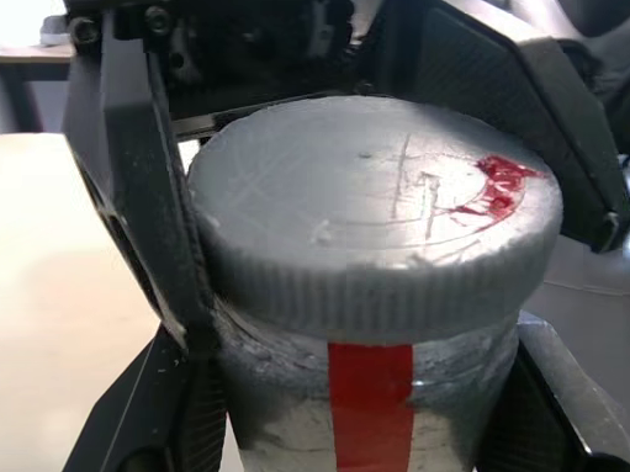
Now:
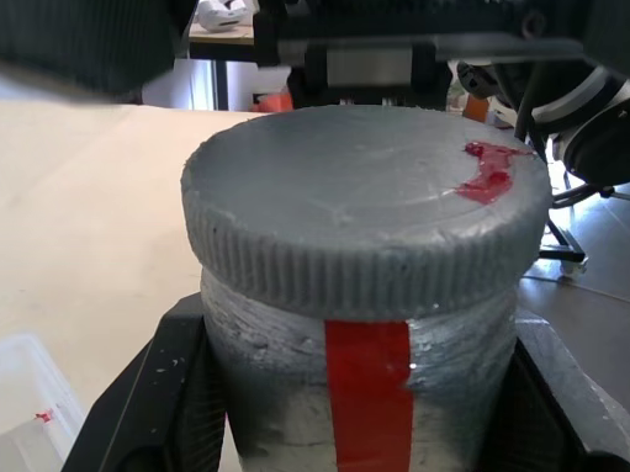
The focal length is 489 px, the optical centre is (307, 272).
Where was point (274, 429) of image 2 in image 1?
on the gripper
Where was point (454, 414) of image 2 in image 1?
on the gripper
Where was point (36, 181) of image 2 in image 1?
out of view
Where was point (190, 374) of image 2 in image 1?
on the gripper
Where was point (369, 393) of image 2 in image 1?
on the gripper
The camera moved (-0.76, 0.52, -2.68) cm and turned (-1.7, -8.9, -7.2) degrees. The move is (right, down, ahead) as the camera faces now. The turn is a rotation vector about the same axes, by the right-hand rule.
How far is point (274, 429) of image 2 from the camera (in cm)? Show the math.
Match in image 1: it moves with the camera, so can't triangulate
Estimated depth ≈ 6.8 cm
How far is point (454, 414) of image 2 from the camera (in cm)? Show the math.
Match in image 1: it moves with the camera, so can't triangulate
Estimated depth ≈ 6.4 cm
